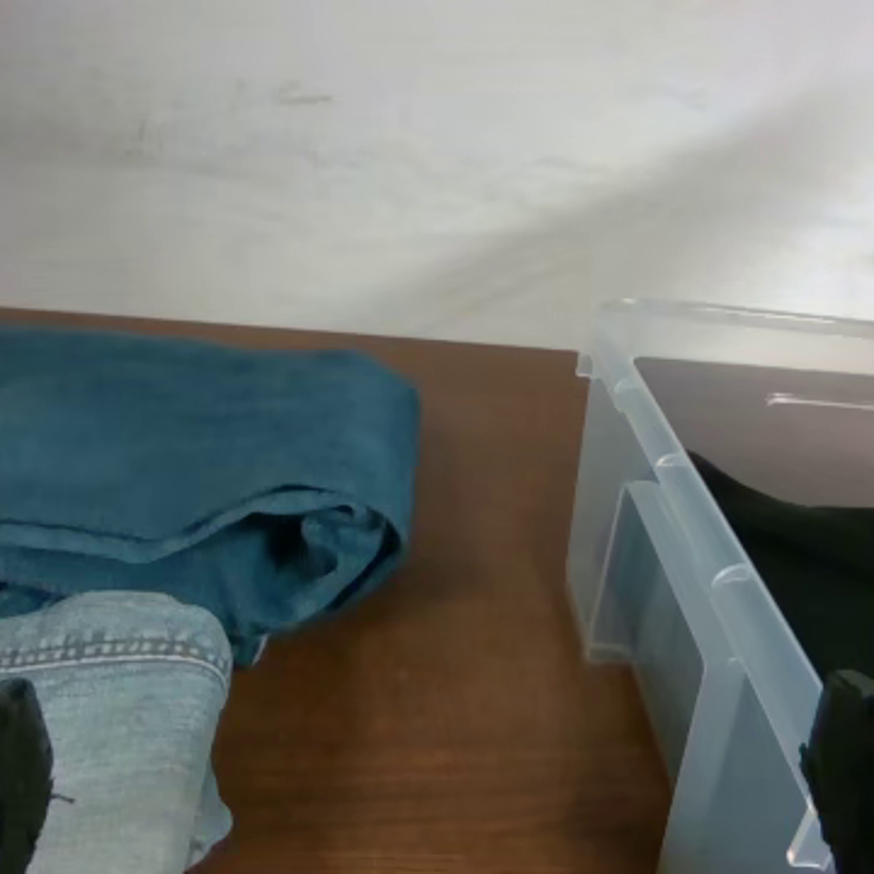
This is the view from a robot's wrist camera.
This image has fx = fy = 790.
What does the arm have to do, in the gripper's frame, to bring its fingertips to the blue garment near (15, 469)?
17.6cm left, then 8.3cm down, then 21.8cm forward
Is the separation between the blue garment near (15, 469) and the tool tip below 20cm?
Nope
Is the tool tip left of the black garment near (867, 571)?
Yep
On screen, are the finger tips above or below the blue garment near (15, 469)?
Below
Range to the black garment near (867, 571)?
Roughly 34.5cm
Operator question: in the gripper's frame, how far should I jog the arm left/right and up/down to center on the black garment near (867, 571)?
19.0cm right, then 13.2cm down
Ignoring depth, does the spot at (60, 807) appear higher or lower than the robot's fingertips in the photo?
Lower
